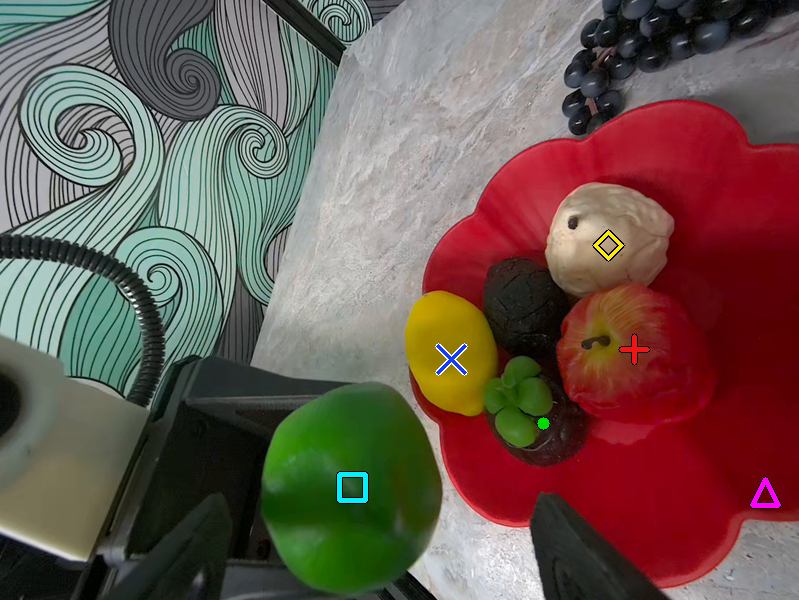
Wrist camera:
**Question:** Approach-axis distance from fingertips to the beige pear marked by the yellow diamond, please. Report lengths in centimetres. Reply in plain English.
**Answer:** Roughly 12.3 centimetres ahead of the tips.

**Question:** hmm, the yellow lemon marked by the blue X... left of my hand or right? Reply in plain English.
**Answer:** Right, no doubt.

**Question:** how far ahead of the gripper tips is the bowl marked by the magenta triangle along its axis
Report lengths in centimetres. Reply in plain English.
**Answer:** It's 4.0 centimetres.

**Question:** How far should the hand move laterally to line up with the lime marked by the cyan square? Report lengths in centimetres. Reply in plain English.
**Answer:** Estimate: 0.5 centimetres left.

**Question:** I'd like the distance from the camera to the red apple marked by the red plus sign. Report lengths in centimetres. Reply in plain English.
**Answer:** I'd say 17.3 centimetres.

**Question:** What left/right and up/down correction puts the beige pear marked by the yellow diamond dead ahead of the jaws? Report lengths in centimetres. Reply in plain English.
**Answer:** Roughly 12.3 centimetres right and 3.1 centimetres up.

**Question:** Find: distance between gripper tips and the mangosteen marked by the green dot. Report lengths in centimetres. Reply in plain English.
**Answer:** approx 15.1 centimetres

